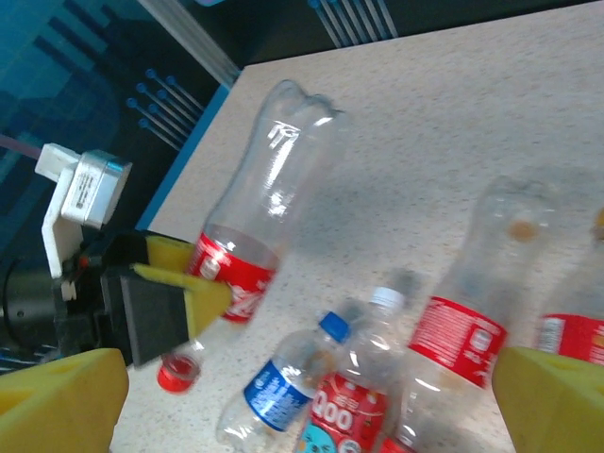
the red-labelled bottle offset from the jaw tips along pointing direction (centimetres):
13
lateral gap from the jaws to the red-labelled bottle (centimetres; count left as positive):
-11
